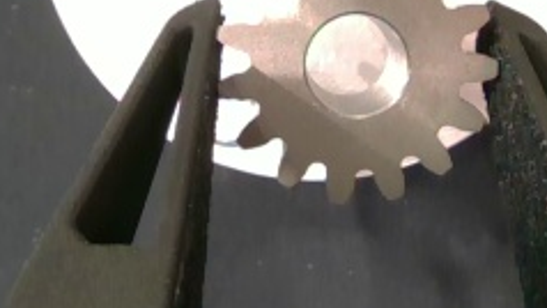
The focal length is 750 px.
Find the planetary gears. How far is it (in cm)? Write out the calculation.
Pixel: (352, 77)
Edge pixels: (274, 1), (443, 127)
Apparent span = sqrt((443 - 274)**2 + (127 - 1)**2) = 211 px
Real span ~ 3.1 cm
Distance from the camera = focal length * real span / apparent span = 750 * 3.1 / 211 = 11.0 cm
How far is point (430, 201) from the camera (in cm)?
19.0
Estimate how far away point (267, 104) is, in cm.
10.8
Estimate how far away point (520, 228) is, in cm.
10.3
